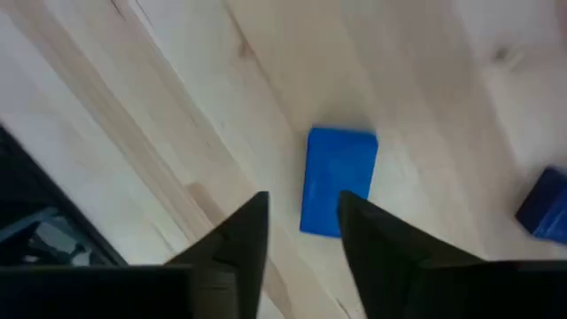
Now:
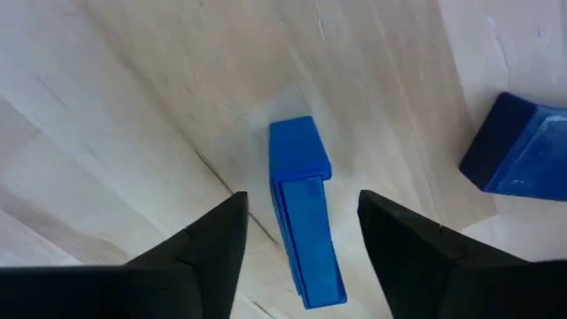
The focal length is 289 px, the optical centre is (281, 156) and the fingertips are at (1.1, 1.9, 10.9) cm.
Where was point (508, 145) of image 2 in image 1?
[552, 203]
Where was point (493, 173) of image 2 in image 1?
[540, 220]
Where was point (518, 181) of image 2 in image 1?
[561, 231]
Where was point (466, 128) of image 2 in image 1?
[520, 186]
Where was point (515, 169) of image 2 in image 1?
[559, 221]
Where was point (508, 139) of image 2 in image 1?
[552, 199]
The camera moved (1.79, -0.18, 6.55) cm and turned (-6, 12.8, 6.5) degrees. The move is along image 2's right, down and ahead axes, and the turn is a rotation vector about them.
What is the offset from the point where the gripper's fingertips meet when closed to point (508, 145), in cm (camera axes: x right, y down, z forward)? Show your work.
In image 1: (552, 203)
Lens distortion: small
Corrected for the turn = (552, 203) rotated by (6, -12.8, -6.5) degrees = (451, 145)
Disparity in x = 451 - 508 = -57 px
Pixels from centre = 451 - 281 = 170 px
Depth = (focal length * move right - pixels from centre * move ahead) / disparity = (289 * 1.79 - 170 * 6.55) / (-57) = (517.31 - 1113.5) / (-57) = -596.19 / (-57) = 10.5 cm
Right of the camera = (x - centre x) * depth / focal length = (508 - 281) * 10.5 / 289 = 8.2 cm
Down from the camera = (y - centre y) * depth / focal length = (145 - 156) * 10.5 / 289 = -0.4 cm
Offset = (right, down, depth) - fingertips = (8.2, -0.4, 10.5) - (1.1, 1.9, 10.9) = (7.1, -2.3, -0.4) cm
Between the fingers? no
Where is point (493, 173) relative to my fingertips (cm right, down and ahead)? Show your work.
In image 1: (540, 220)
Lens distortion: small
Corrected for the turn = (540, 220) rotated by (6, -12.8, -6.5) degrees = (443, 160)
Disparity in x = 443 - 493 = -50 px
Pixels from centre = 443 - 281 = 162 px
Depth = (focal length * move right - pixels from centre * move ahead) / disparity = (289 * 1.79 - 162 * 6.55) / (-50) = (517.31 - 1061.1) / (-50) = -543.79 / (-50) = 10.9 cm
Right of the camera = (x - centre x) * depth / focal length = (493 - 281) * 10.9 / 289 = 8.0 cm
Down from the camera = (y - centre y) * depth / focal length = (173 - 156) * 10.9 / 289 = 0.6 cm
Offset = (right, down, depth) - fingertips = (8.0, 0.6, 10.9) - (1.1, 1.9, 10.9) = (6.9, -1.3, 0.0) cm
Between the fingers? no
